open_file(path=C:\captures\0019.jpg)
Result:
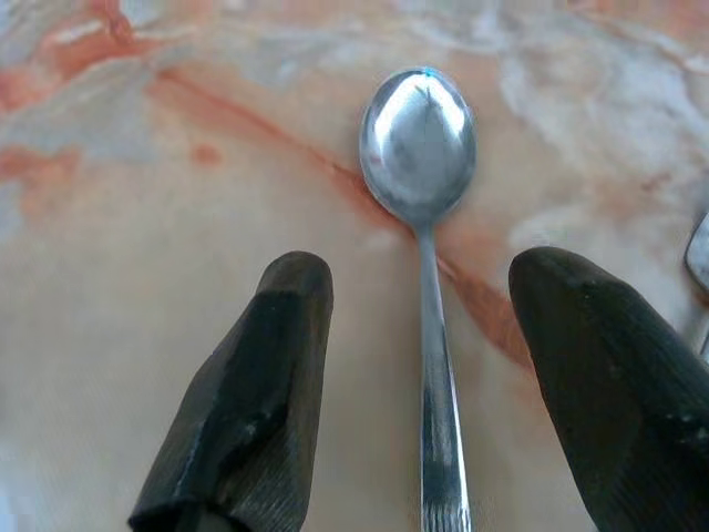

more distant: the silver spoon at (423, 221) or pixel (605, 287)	the silver spoon at (423, 221)
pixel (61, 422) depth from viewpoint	13.2 centimeters
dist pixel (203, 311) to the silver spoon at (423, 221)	8.0 centimeters
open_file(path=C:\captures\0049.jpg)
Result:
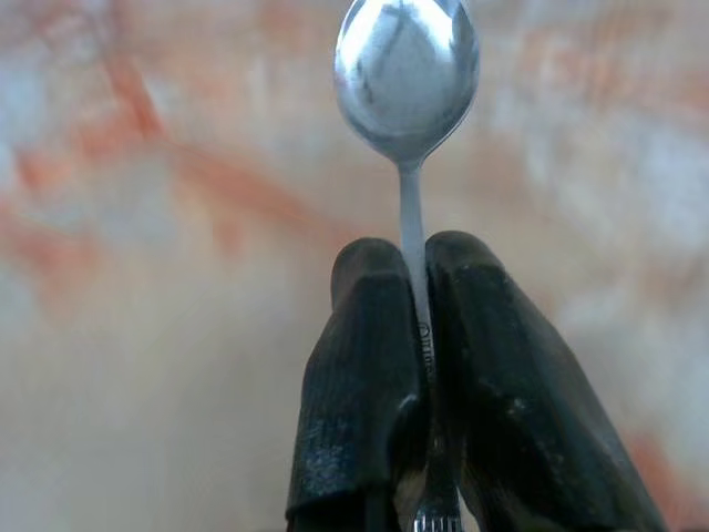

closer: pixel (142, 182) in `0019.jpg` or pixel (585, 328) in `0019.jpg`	pixel (585, 328) in `0019.jpg`
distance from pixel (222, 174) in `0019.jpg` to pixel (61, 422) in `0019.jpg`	9.8 centimeters
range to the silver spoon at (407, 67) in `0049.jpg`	11.3 centimeters
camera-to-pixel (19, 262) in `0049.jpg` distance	17.0 centimeters
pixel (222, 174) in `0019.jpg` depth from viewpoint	17.4 centimeters
